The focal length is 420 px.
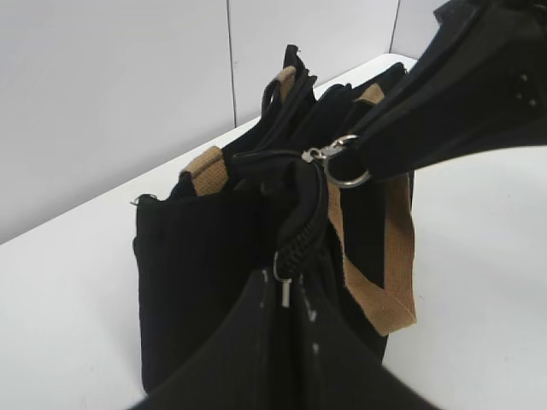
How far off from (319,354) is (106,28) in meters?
0.390

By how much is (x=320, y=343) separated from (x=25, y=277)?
36.8 centimetres

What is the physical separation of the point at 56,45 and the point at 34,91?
1.75 inches

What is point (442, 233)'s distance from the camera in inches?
16.19

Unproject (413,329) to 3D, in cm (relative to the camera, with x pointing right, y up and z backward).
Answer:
(11.0, -10.9, -33.3)

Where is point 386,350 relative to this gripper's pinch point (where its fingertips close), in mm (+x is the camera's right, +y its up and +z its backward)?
(83, -89, -199)

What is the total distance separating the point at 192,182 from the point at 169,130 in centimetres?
33.1

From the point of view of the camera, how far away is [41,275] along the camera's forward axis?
0.370 metres

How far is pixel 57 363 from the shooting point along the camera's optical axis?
1.020 feet

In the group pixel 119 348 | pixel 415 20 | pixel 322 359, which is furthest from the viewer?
pixel 415 20

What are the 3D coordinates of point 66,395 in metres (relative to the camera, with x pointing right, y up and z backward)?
(-0.144, -0.142, -0.294)

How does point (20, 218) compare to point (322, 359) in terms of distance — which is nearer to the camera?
point (322, 359)

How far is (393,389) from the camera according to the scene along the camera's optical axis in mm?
66

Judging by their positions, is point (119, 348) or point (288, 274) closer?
point (288, 274)

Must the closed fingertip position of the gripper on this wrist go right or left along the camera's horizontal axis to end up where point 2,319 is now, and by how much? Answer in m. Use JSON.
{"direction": "left", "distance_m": 0.218}

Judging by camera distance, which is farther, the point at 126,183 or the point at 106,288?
the point at 126,183

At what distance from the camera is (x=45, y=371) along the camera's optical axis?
307 millimetres

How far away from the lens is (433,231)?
1.354ft

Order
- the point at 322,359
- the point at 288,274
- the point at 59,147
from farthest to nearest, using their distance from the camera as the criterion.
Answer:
the point at 59,147 → the point at 288,274 → the point at 322,359

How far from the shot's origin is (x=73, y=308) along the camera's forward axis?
1.132ft

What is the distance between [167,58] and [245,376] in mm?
423

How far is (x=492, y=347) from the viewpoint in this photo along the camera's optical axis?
0.322 meters

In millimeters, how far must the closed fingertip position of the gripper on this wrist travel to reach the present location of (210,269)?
74

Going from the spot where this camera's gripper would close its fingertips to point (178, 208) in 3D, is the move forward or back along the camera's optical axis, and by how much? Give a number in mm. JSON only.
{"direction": "forward", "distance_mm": 55}

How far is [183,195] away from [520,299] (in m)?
0.314

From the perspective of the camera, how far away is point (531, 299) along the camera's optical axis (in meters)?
0.355

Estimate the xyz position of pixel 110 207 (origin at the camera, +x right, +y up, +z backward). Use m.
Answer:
(-0.167, -0.018, -0.434)
